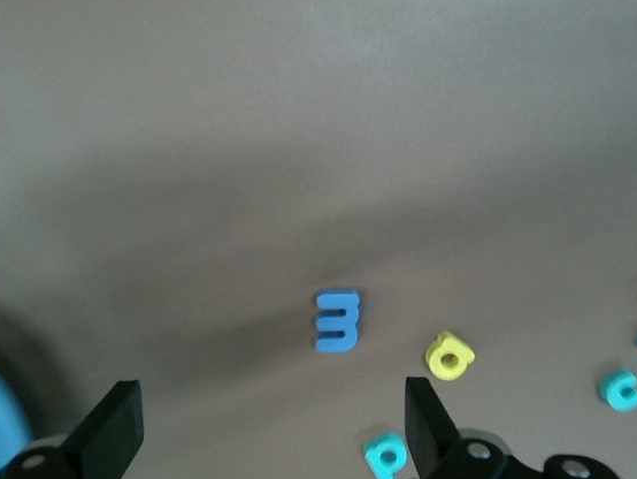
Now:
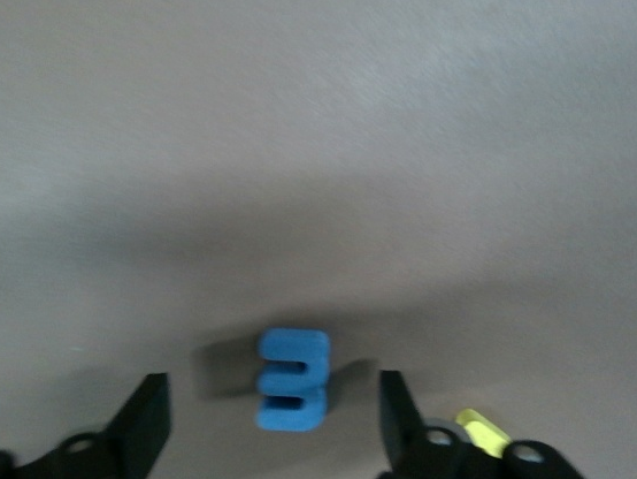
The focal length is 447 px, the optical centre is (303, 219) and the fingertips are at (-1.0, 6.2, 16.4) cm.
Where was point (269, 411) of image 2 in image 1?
[324, 340]
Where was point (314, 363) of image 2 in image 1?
[351, 309]
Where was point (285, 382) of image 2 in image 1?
[333, 322]
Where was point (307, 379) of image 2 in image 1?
[347, 319]
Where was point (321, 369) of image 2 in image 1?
[355, 313]
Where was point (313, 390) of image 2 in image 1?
[350, 326]
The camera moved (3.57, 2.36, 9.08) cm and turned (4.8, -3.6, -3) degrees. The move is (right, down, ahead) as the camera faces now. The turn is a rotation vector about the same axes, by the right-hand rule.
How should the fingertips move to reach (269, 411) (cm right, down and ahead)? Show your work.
Match in image 1: (324, 340)
Lens distortion: small
With the camera's turn undone = (324, 340) rotated by (-4.8, 3.6, 3) degrees = (346, 384)
Disparity in x = 346 - 269 = 77 px
Pixels from centre = 346 - 303 = 43 px
Depth = (focal length * move right - pixels from centre * move ahead) / disparity = (447 * 3.57 - 43 * 9.08) / 77 = (1595.79 - 390.44) / 77 = 1205.35 / 77 = 15.7 cm
Right of the camera = (x - centre x) * depth / focal length = (269 - 303) * 15.7 / 447 = -1.2 cm
Down from the camera = (y - centre y) * depth / focal length = (411 - 219) * 15.7 / 447 = 6.7 cm
From the fingertips = (right, down, depth) - fingertips = (-1.2, 6.7, 15.7) - (-1.0, 6.2, 16.4) = (-0.2, 0.5, -0.7) cm
If I closed now, would that point be between the fingertips? yes
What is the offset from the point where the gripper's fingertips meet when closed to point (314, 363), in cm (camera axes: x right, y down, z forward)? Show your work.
Match in image 1: (351, 309)
Lens distortion: small
With the camera's turn undone = (351, 309) rotated by (-4.8, 3.6, 3) degrees = (375, 353)
Disparity in x = 375 - 314 = 61 px
Pixels from centre = 375 - 303 = 72 px
Depth = (focal length * move right - pixels from centre * move ahead) / disparity = (447 * 3.57 - 72 * 9.08) / 61 = (1595.79 - 653.76) / 61 = 942.03 / 61 = 15.4 cm
Right of the camera = (x - centre x) * depth / focal length = (314 - 303) * 15.4 / 447 = 0.4 cm
Down from the camera = (y - centre y) * depth / focal length = (363 - 219) * 15.4 / 447 = 5.0 cm
From the fingertips = (right, down, depth) - fingertips = (0.4, 5.0, 15.4) - (-1.0, 6.2, 16.4) = (1.4, -1.2, -1.0) cm
If I closed now, would that point be between the fingertips? maybe
